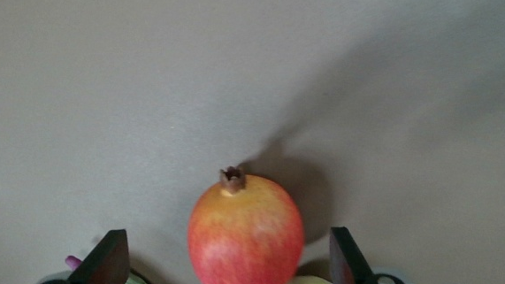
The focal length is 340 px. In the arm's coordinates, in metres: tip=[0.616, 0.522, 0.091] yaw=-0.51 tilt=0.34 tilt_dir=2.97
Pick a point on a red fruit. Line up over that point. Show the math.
Red fruit: at (247, 238)
Where the gripper would land: (250, 205)
Gap right in the picture ≈ 0.002 m
Gap up in the picture ≈ -0.014 m
Picture right, in the arm's axes = (cos(yaw), sin(yaw)) = (cos(-0.51), sin(-0.51)) = (0.873, -0.488)
Picture up, in the arm's axes = (-sin(yaw), cos(yaw)) = (0.488, 0.873)
Move = gap right × picture right + gap up × picture up = 0.002 × (0.873, -0.488) + (-0.014) × (0.488, 0.873) = (-0.005, -0.013) m
Goal = tip + move = (0.616, 0.522) + (-0.005, -0.013) = (0.611, 0.509) m
Length of the move = √((-0.005)² + (-0.013)²) = 0.014 m
Already lined up (within 0.02 m)? 0.014 < 0.02, so yes
